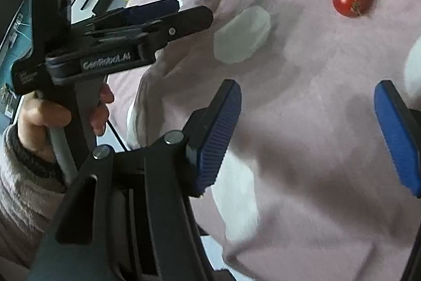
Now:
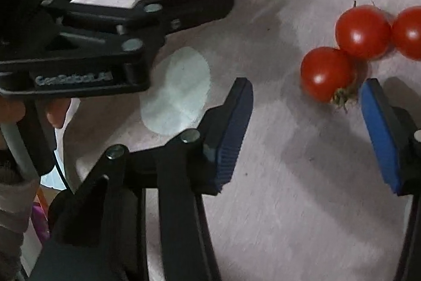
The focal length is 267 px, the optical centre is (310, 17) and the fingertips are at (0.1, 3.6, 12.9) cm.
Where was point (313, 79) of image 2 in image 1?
[340, 0]
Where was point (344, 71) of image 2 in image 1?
out of view
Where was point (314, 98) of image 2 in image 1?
[341, 12]
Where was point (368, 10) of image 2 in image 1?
out of view
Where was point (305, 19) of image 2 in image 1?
out of view
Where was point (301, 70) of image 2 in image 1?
out of view
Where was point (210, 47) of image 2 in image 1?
[270, 3]
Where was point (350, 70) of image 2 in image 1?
out of view
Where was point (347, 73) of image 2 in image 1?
out of view
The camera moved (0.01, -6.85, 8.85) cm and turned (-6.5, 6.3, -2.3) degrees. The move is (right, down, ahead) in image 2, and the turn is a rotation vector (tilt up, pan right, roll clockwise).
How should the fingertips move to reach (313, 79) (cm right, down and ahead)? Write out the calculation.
Same point in image 1: (340, 0)
Lens distortion: small
Without the rotation = (340, 0) rotated by (6.5, -6.3, 2.3) degrees = (312, -30)
Disparity in y = -30 - 79 = -109 px
Pixels from centre = -30 - 17 = -47 px
Depth = (focal length × move down - pixels from centre × move ahead) / disparity = (267 × (-6.85) - (-47) × 8.85) / (-109) = (-1828.95 - (-415.95)) / (-109) = -1413 / (-109) = 13.0 cm
Right of the camera = (x - centre x) × depth / focal length = (313 - 310) × 13.0 / 267 = 0.1 cm
Down from the camera = (y - centre y) × depth / focal length = (79 - 17) × 13.0 / 267 = 3.0 cm
Offset = (right, down, depth) - fingertips = (0.1, 3.0, 13.0) - (0.1, 3.6, 12.9) = (0.0, -0.6, 0.1) cm
Between the fingers? yes
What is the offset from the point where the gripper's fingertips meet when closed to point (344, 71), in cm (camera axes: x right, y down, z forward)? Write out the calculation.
Same point in image 1: out of view, so can't triangulate
Depth ≈ 12.5 cm
Right of the camera = (x - centre x) × depth / focal length = (344 - 310) × 12.5 / 267 = 1.6 cm
Down from the camera = (y - centre y) × depth / focal length = (71 - 17) × 12.5 / 267 = 2.5 cm
Offset = (right, down, depth) - fingertips = (1.6, 2.5, 12.5) - (0.1, 3.6, 12.9) = (1.5, -1.1, -0.4) cm
Between the fingers? maybe
